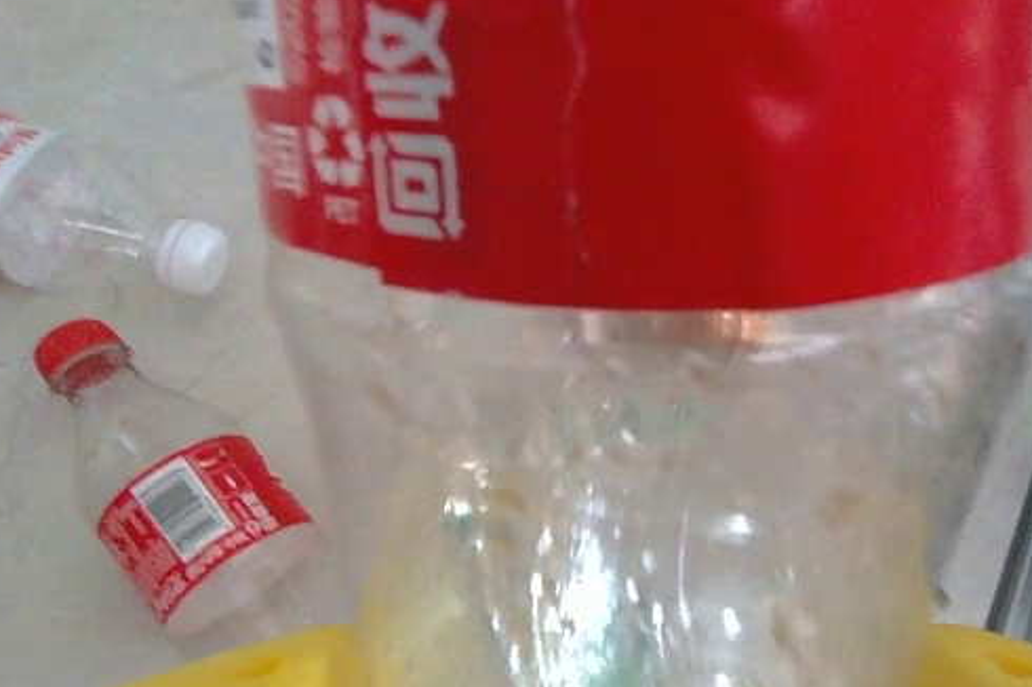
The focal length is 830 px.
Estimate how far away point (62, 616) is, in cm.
31.2
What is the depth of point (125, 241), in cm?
35.4
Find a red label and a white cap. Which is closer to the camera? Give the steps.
Red label: at (207, 502), depth ≈ 29.0 cm
White cap: at (192, 249), depth ≈ 35.7 cm
Compare the depths: 29.0 < 35.7
Answer: red label
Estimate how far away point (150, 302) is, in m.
0.385
